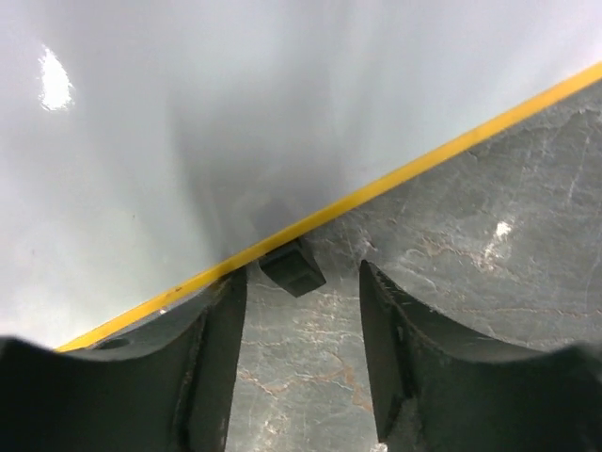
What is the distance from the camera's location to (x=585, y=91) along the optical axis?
0.441 feet

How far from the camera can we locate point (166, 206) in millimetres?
142

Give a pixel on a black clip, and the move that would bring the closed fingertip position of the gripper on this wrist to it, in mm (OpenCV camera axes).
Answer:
(293, 267), offset (-3, -4, -6)

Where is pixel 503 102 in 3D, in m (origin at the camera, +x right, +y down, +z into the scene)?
(0.073, -0.046, 0.135)

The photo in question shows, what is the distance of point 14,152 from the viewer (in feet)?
0.441

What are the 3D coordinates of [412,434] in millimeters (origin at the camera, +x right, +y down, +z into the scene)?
(26, 51, 89)

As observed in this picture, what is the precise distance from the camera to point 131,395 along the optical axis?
72mm

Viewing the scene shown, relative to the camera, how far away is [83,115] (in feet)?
0.431

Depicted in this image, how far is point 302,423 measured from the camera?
0.582 ft

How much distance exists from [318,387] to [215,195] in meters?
0.100

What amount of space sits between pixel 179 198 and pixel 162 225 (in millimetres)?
13

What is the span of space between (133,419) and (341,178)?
10.1cm

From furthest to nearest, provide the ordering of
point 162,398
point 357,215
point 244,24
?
1. point 357,215
2. point 244,24
3. point 162,398

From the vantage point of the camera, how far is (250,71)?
0.129 meters

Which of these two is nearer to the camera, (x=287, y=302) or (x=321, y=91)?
(x=321, y=91)

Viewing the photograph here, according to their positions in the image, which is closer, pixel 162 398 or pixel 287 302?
pixel 162 398

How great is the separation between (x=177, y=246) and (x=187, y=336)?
0.197 feet

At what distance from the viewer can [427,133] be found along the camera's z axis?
0.137 m
